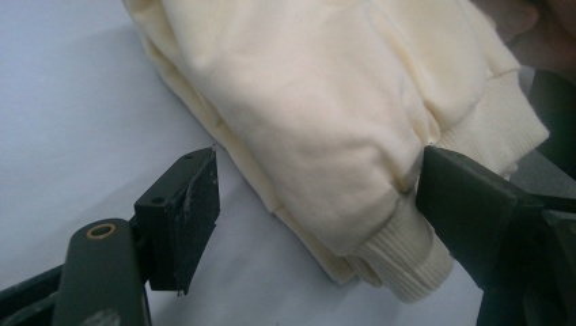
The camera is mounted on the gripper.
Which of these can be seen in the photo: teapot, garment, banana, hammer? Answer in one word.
Garment
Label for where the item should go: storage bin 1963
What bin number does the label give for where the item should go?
The label says it should go in storage bin 1963.
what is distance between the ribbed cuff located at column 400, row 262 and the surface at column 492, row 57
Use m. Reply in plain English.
Just about 0.111 m.
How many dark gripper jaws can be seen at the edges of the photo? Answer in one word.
Two
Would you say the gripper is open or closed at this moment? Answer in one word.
Open
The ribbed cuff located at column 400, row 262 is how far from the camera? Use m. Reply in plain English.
Close to 0.093 m.
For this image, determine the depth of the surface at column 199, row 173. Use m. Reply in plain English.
About 0.087 m.
